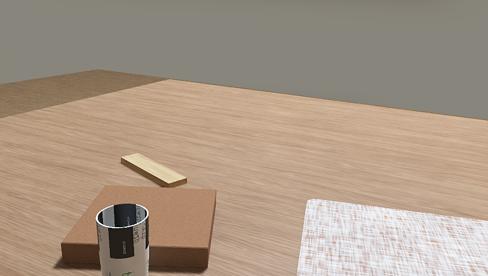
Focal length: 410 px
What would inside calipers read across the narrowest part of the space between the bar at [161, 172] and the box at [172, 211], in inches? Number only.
1.6
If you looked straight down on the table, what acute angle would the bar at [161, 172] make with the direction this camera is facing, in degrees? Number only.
45
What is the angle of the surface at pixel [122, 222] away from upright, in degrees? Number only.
1
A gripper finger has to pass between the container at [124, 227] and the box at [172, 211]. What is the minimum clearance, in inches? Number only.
0.5
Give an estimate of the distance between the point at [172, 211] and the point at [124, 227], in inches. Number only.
5.0
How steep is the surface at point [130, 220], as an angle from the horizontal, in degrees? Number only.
89
